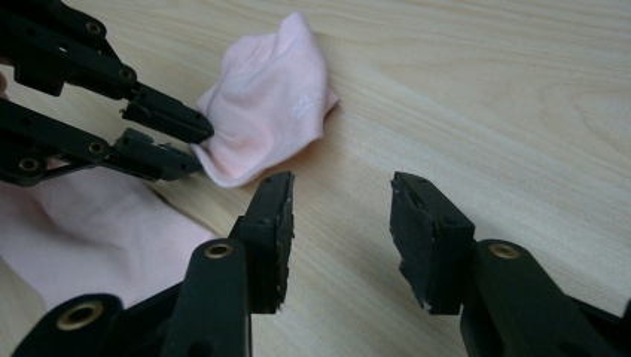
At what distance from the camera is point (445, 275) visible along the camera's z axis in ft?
0.233

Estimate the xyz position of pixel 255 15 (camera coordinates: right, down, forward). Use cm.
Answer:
(-4.3, -11.8, 23.4)

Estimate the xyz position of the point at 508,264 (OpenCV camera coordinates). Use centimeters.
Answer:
(3.8, 1.7, 6.3)

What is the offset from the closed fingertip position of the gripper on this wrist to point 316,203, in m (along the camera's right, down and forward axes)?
(-0.008, 0.005, 0.040)

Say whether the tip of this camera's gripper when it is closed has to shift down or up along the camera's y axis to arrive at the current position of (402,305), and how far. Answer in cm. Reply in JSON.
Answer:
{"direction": "down", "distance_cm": 4.2}

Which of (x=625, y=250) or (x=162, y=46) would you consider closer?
(x=625, y=250)

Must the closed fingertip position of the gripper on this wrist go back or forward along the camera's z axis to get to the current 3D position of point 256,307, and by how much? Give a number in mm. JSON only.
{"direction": "back", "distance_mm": 38}

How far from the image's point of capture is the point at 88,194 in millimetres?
193

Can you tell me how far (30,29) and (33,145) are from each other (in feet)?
0.153

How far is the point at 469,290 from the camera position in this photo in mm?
70

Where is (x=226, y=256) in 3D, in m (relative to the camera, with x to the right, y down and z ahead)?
(-0.018, 0.016, 0.065)

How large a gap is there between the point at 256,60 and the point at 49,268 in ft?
0.526

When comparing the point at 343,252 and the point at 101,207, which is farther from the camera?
the point at 101,207

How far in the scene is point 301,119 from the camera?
0.153 metres

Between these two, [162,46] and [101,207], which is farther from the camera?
[162,46]

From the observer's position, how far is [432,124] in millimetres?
153

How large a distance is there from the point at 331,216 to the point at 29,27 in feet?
0.467

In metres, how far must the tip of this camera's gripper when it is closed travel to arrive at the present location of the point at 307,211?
0.042

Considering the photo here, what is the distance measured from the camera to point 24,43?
0.410 feet

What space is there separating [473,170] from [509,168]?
0.014 metres

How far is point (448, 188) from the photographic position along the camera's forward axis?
0.137 m

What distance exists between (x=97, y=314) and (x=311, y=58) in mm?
144

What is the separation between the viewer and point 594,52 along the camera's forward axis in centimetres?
14.5

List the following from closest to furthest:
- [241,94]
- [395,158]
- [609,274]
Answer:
1. [609,274]
2. [395,158]
3. [241,94]

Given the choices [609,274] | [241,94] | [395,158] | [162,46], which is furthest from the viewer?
[162,46]

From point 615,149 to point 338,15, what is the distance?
16.1 centimetres

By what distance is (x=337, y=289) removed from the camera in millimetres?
132
